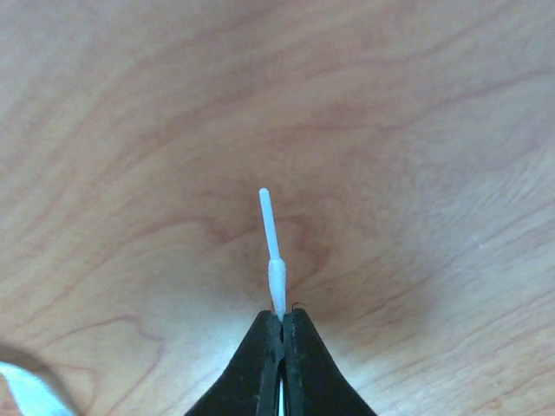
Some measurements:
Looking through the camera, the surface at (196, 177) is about 10.0 centimeters away.
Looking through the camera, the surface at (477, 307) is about 9.7 centimeters away.
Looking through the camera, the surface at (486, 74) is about 8.7 centimeters away.
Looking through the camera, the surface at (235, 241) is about 10.2 centimeters away.
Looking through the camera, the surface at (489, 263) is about 9.5 centimeters away.
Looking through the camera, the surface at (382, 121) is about 9.2 centimeters away.
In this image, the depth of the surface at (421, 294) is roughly 9.9 centimeters.
